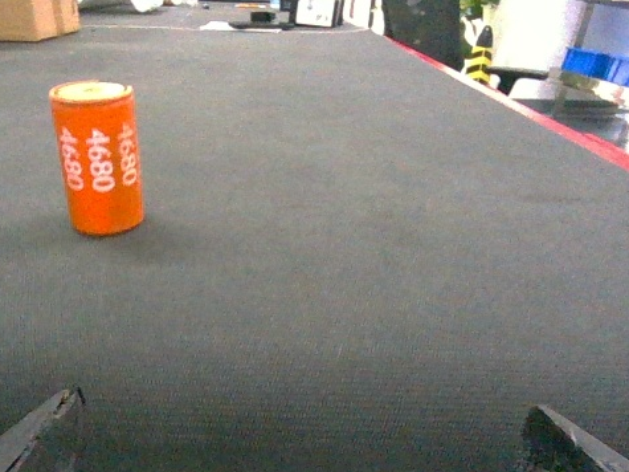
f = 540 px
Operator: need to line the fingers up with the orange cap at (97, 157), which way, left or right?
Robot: left
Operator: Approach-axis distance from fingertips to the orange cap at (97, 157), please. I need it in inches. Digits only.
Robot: 8.7
